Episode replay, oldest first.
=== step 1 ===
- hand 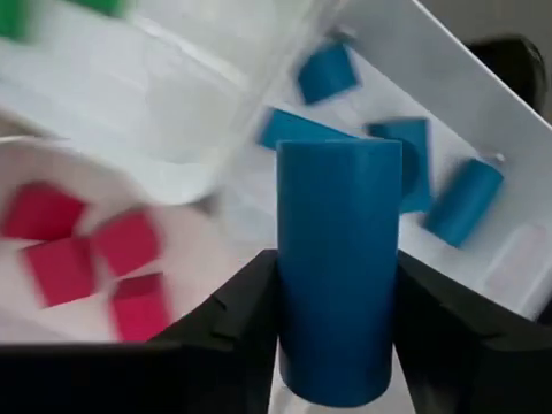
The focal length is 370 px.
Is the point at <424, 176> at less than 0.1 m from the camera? no
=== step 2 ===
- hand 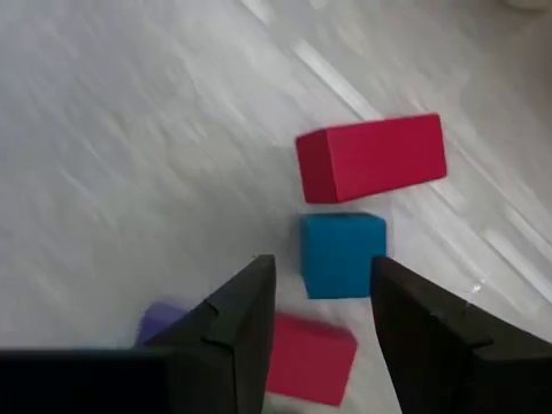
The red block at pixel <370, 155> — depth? 0.146 m
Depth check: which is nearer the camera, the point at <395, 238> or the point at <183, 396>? the point at <183, 396>
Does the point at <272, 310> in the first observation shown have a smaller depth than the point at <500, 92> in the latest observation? yes
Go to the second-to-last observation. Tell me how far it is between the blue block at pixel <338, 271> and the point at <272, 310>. 0.021 m
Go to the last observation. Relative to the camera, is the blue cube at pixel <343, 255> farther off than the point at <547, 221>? no
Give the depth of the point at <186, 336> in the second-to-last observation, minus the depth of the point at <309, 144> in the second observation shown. -0.092 m
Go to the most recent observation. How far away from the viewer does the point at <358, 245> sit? 0.139 m
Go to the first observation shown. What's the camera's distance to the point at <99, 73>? 0.220 m
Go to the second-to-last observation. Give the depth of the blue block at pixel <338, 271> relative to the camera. 0.079 m
